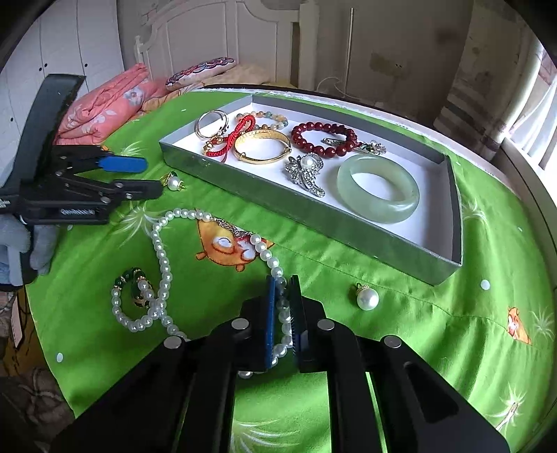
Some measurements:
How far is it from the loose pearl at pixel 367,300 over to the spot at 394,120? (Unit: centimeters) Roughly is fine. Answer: That's roughly 35 centimetres.
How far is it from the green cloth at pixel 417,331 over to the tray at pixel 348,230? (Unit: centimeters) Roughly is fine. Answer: That's roughly 8 centimetres.
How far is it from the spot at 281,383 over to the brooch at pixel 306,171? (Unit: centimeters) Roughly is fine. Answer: That's roughly 17 centimetres.
